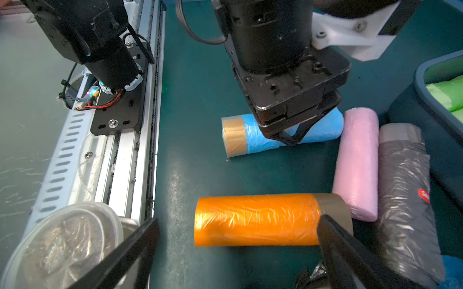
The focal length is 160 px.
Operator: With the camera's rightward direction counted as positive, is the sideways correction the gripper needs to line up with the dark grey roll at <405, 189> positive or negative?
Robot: Positive.
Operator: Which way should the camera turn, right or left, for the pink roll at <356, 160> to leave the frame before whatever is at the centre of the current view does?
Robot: Left.
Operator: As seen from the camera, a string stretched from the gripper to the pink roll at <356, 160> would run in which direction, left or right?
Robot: Right.
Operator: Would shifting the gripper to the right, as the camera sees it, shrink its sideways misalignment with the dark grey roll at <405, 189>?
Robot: Yes.
